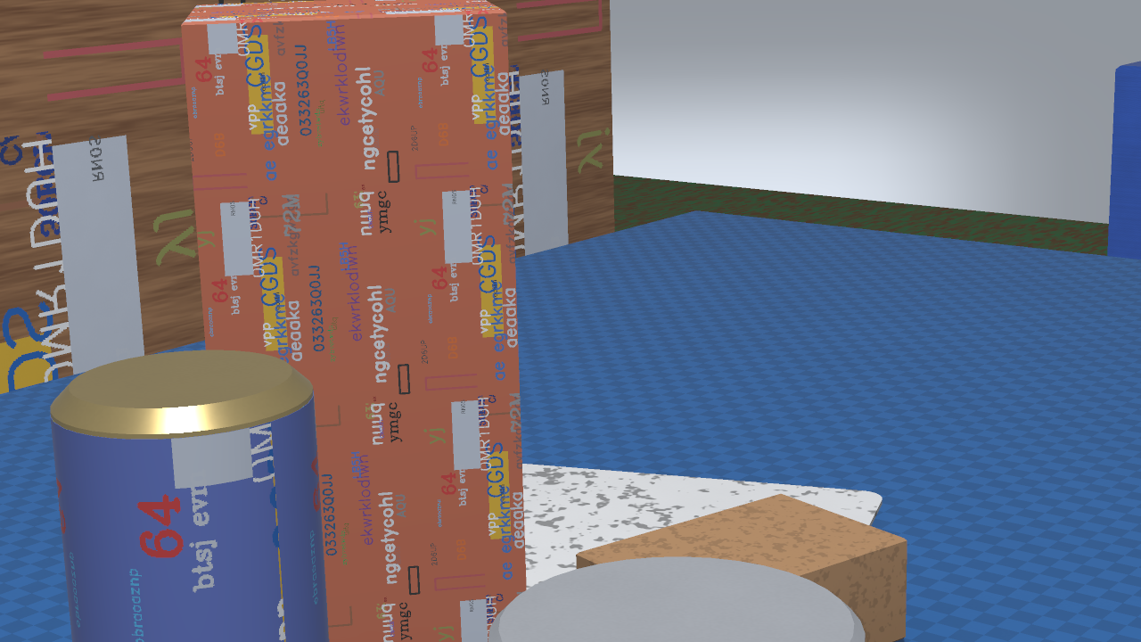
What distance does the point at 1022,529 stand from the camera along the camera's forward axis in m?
0.66

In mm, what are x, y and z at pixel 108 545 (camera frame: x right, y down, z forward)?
(-91, 44, 356)

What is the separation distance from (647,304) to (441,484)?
55.7cm

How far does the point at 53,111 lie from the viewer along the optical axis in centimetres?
97.8

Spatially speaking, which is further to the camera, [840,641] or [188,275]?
[188,275]

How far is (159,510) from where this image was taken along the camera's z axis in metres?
0.35

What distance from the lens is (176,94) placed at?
1.04m

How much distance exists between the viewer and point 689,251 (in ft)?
3.83

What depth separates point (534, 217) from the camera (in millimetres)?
1303

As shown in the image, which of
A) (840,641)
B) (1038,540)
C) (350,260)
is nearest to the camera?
(840,641)

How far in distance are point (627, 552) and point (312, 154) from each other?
169 mm

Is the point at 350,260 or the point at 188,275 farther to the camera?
the point at 188,275

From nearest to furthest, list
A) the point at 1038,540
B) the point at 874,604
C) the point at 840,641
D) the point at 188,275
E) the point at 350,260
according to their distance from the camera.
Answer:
the point at 840,641
the point at 350,260
the point at 874,604
the point at 1038,540
the point at 188,275

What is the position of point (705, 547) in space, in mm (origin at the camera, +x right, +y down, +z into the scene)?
(41, 69, 552)

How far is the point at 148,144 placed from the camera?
40.55 inches

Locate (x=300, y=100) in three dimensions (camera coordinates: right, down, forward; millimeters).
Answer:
(-66, -54, 448)

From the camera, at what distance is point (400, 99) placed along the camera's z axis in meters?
0.45

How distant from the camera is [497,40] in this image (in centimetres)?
45.2

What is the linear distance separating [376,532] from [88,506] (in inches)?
5.09

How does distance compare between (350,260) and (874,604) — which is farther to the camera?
(874,604)

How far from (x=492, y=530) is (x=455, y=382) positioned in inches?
1.64

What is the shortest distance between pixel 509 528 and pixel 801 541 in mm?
114

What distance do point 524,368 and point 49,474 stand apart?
24.4 cm
